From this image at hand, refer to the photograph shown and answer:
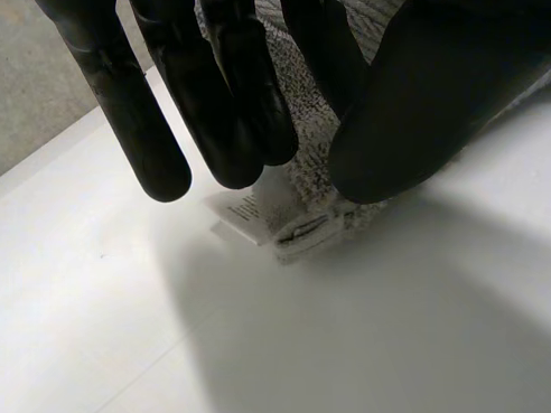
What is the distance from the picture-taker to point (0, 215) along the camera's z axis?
38.6 centimetres

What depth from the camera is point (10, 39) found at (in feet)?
1.791

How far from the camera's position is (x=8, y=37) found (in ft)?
1.784

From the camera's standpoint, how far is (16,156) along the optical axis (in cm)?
59.3

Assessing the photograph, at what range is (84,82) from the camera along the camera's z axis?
0.595m

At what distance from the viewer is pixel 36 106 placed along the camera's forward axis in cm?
58.2

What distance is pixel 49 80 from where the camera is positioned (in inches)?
22.73

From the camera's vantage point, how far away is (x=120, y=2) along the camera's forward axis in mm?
575
